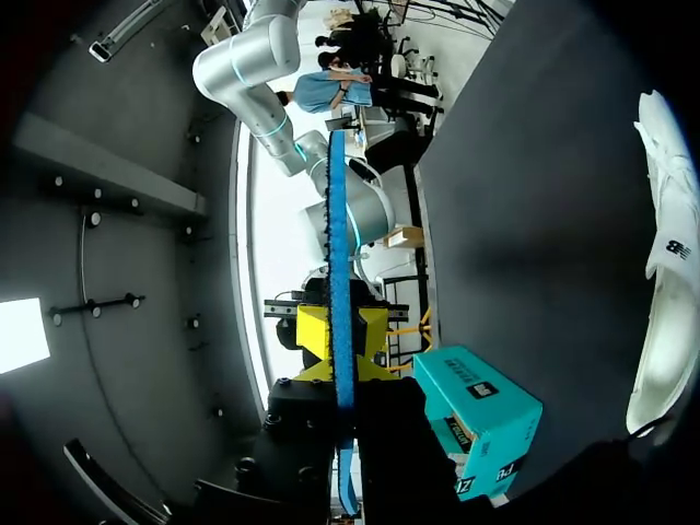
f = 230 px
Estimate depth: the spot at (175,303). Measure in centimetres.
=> The camera is 229.9 cm from the spot at (175,303).
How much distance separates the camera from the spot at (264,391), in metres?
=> 2.919 m from the camera.
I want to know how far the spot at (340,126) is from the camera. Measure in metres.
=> About 2.869 m from the camera.
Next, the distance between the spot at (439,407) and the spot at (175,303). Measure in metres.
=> It comes to 2.989 m.
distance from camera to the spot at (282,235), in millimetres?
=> 3146 mm.
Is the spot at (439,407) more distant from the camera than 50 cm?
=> yes
